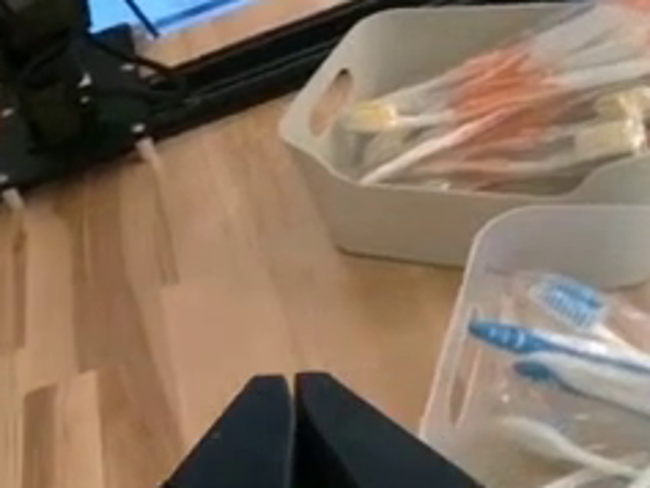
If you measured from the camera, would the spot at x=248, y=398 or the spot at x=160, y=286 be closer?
The spot at x=248, y=398.
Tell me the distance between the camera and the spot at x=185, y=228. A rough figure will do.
Approx. 57 centimetres.
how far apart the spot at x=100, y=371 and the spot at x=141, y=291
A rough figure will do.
Approx. 6 centimetres.
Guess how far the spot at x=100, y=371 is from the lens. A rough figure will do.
Approx. 49 centimetres.
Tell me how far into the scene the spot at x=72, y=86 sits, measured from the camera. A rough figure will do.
Approx. 64 centimetres.
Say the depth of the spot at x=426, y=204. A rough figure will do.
Approx. 45 centimetres.
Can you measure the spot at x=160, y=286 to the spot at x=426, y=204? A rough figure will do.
Approx. 17 centimetres.
